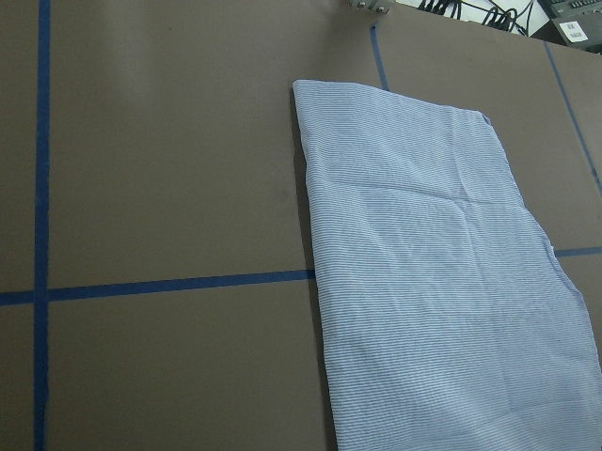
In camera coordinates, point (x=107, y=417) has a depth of 33 cm.
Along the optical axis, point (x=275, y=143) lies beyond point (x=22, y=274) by 14 cm.
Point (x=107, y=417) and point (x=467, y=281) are 40 cm apart.
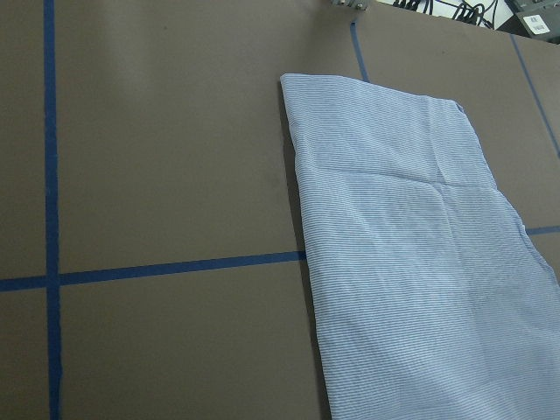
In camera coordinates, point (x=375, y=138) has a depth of 54 cm.
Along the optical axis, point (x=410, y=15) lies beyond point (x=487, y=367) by 20 cm.
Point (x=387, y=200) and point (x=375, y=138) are 9 cm apart.
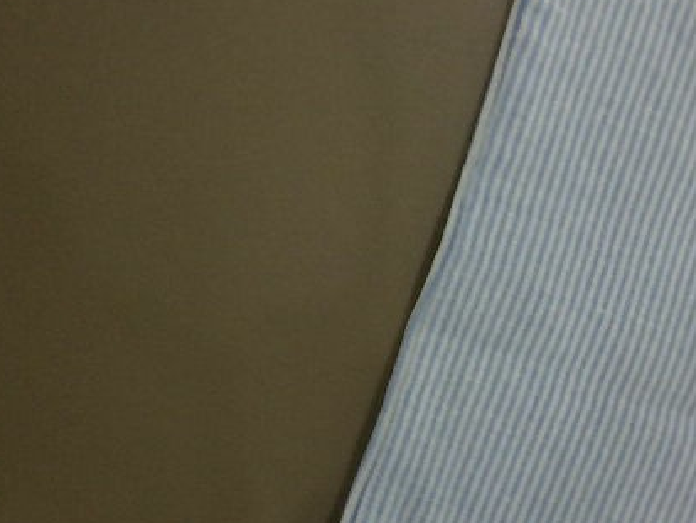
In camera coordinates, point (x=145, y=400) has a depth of 15 cm.
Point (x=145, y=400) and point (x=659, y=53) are 13 cm apart.
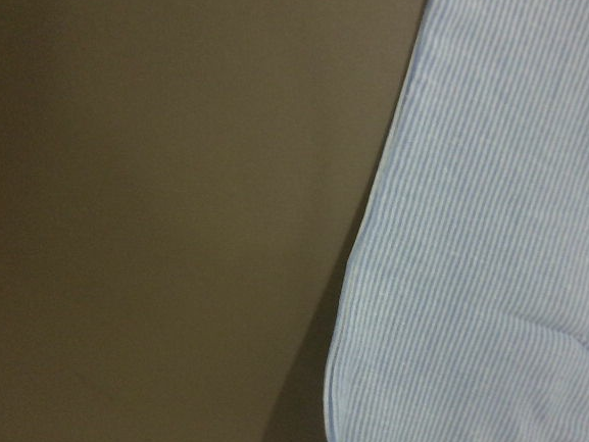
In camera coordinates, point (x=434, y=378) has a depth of 18 cm.
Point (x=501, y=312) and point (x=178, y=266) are 12 cm apart.
